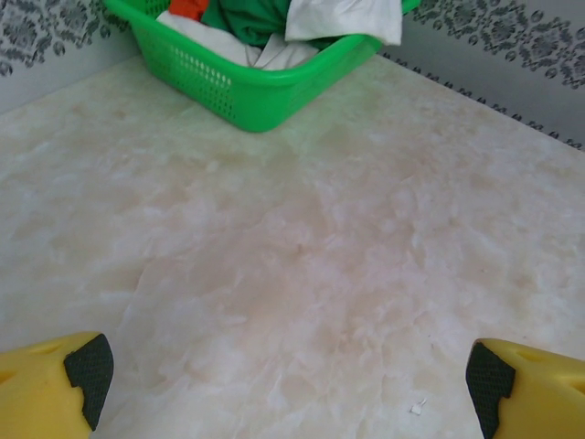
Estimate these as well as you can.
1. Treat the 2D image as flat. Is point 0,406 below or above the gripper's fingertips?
below
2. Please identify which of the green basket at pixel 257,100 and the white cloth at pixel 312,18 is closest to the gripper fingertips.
the green basket
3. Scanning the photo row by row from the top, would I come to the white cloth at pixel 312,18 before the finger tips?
yes
